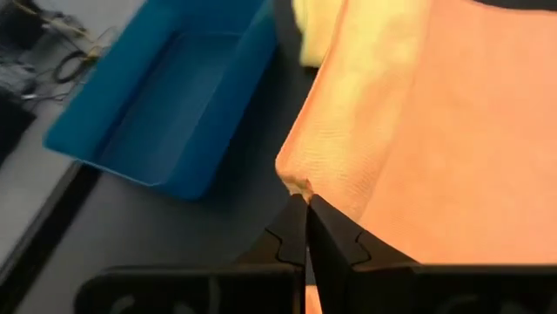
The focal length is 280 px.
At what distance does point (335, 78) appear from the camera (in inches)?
8.45

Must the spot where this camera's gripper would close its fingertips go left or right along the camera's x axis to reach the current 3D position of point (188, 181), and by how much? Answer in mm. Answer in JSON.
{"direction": "left", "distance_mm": 93}

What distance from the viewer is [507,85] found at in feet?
0.80

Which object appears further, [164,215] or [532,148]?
[164,215]

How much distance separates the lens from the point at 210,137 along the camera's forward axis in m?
0.27

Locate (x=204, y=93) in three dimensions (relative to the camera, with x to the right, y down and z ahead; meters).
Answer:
(-0.097, -0.083, 0.355)

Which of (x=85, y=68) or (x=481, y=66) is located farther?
(x=85, y=68)

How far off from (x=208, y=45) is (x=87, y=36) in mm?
2671

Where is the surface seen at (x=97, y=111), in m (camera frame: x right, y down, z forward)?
(-0.231, -0.061, 0.352)

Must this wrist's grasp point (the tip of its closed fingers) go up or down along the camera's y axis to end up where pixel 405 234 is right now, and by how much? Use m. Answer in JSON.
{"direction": "down", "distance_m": 0.037}

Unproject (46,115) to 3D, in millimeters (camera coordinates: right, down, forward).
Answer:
(-1724, -327, 2052)

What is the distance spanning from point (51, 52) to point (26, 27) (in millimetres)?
225

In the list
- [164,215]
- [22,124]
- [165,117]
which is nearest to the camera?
[164,215]

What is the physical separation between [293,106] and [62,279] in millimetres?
303

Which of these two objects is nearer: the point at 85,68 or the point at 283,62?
the point at 283,62

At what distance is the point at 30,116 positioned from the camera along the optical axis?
2.10m

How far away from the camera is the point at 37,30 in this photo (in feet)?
7.79

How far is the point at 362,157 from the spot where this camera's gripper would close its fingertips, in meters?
0.09

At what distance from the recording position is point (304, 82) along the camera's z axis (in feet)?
1.05

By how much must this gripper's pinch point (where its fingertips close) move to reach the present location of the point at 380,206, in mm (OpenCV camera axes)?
(70, 18, 115)

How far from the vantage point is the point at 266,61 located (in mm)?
344

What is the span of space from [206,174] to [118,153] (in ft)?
0.50

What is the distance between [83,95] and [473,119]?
41.5 cm

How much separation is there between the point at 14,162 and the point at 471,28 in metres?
2.58

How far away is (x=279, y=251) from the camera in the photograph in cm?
6.3

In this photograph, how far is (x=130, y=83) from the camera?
15.02 inches

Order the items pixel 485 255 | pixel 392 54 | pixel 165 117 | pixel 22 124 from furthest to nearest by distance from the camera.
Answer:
pixel 22 124 → pixel 165 117 → pixel 392 54 → pixel 485 255
